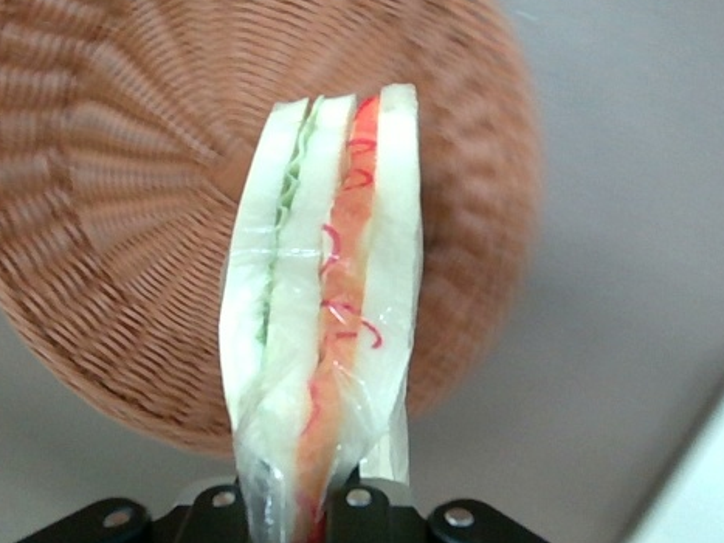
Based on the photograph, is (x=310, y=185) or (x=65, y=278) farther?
(x=65, y=278)

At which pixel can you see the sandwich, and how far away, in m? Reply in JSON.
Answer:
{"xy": [329, 314], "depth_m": 0.140}

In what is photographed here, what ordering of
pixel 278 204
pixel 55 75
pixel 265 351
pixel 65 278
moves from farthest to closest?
pixel 65 278, pixel 55 75, pixel 278 204, pixel 265 351

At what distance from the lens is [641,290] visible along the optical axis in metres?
0.328

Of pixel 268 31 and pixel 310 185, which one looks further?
pixel 268 31

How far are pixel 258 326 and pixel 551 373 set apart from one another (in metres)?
0.249

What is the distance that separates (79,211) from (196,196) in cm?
7.0

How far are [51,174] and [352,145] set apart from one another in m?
0.239

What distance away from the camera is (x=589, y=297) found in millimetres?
333

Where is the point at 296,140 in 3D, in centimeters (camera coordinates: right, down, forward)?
(-1.9, -3.8, 17.5)

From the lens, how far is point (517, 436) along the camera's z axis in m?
0.360

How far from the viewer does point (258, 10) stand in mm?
303

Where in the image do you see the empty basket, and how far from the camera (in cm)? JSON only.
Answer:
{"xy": [117, 157], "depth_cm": 33.5}

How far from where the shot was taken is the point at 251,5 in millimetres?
303

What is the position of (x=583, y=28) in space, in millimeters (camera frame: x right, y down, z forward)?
(111, -121, 297)

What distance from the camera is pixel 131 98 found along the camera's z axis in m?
0.326

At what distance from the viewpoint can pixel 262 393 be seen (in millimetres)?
132

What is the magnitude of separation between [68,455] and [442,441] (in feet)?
0.828

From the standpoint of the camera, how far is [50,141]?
328 millimetres
